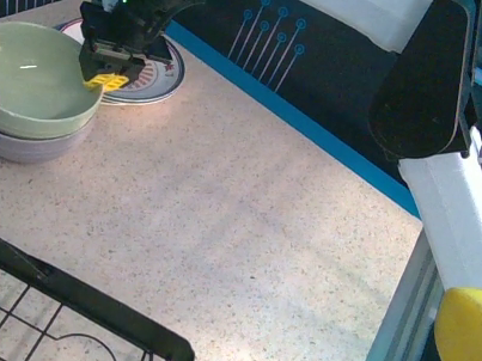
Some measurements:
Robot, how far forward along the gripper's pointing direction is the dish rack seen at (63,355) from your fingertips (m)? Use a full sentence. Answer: In the gripper's forward direction, the gap from the tips to the dish rack seen at (63,355) measures 0.220 m.
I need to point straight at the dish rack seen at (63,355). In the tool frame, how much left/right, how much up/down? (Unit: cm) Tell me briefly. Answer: You'd move 12.6 cm to the left and 29.8 cm down.
